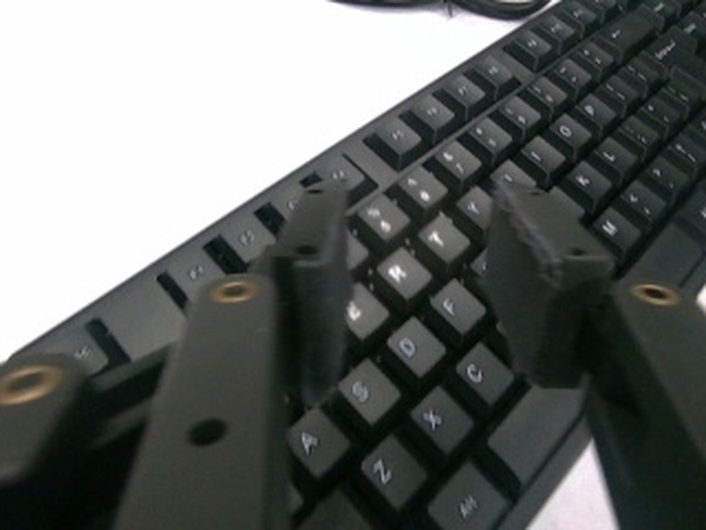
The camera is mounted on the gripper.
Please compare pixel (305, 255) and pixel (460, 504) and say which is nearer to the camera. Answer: pixel (305, 255)
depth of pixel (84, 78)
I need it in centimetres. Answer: 20.9
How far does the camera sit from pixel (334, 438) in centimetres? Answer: 12.6
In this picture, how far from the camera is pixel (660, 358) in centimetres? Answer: 6.0
